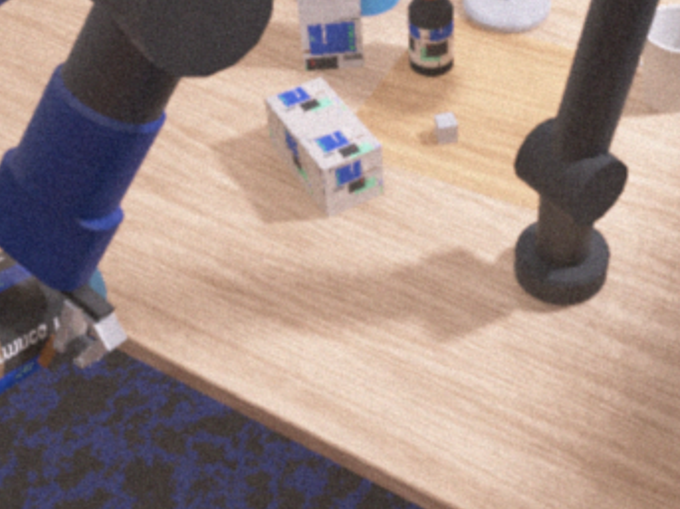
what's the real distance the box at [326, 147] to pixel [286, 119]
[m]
0.061

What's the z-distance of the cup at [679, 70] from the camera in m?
1.110

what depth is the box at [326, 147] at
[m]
1.067

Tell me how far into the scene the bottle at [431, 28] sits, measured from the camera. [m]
1.186

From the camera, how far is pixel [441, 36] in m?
1.196

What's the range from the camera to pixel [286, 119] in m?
1.099

